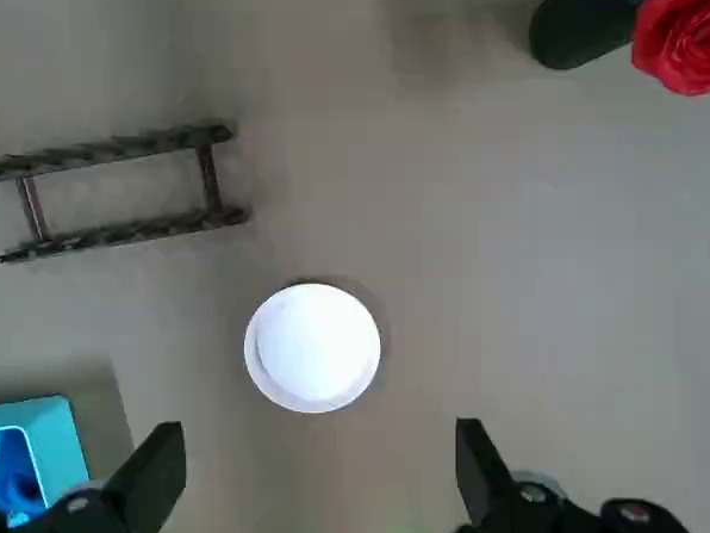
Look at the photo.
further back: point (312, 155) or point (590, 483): point (590, 483)
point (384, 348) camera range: 652mm
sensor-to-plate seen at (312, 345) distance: 646mm
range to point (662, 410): 690mm
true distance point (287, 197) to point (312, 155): 64mm
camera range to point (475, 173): 613mm
